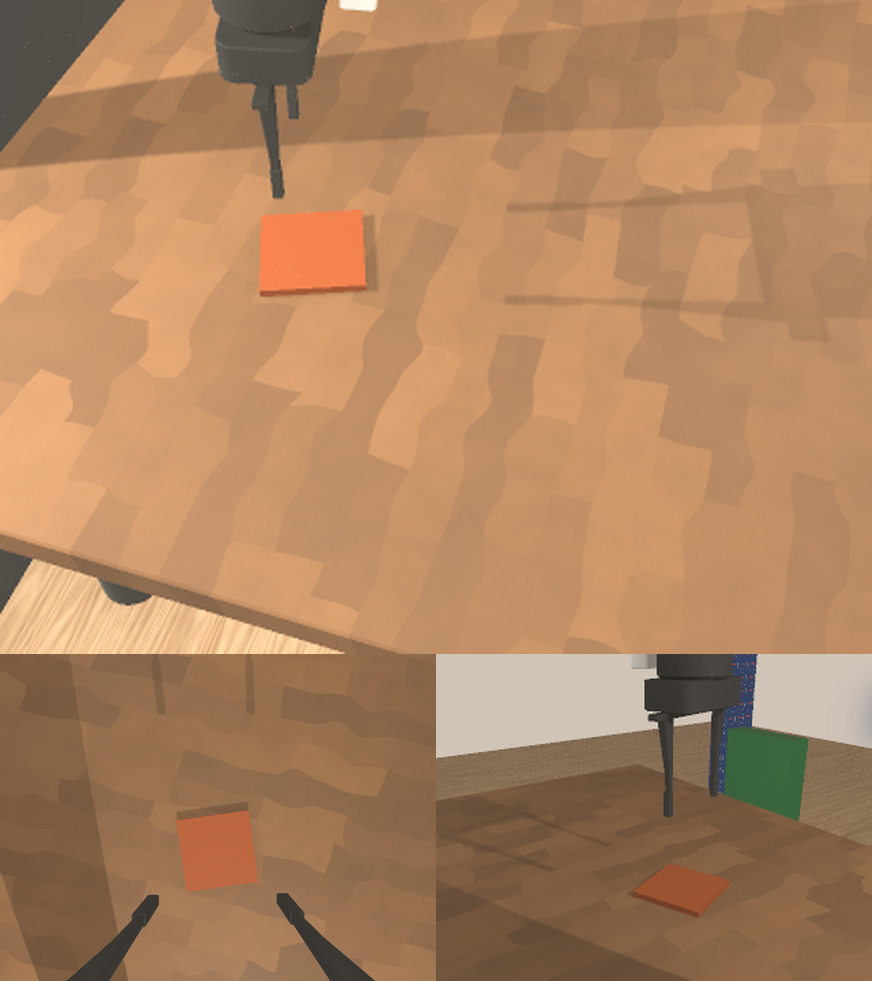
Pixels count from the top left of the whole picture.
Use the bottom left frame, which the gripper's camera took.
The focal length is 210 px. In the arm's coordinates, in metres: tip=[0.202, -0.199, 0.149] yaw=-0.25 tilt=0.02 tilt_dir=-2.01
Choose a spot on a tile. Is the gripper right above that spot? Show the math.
Tile: pixel (217, 851)
Spot straight below the gripper: (217, 860)
Gap right in the picture ≈ 0.000 m
Gap up in the picture ≈ 0.010 m
Picture right, in the arm's axes = (cos(yaw), sin(yaw)) = (cos(-0.25), sin(-0.25)) = (0.969, -0.247)
Picture up, in the arm's axes = (-sin(yaw), cos(yaw)) = (0.247, 0.969)
Move = gap right · picture right + gap up · picture up = 0.000 · (0.969, -0.247) + 0.010 · (0.247, 0.969) = (0.002, 0.010) m
New position = tip + move = (0.202, -0.199) + (0.002, 0.010) = (0.204, -0.189) m
Length of the move = √(0.002² + 0.010²) = 0.010 m
Lined up (within 0.02 m)? 0.010 < 0.02, so yes
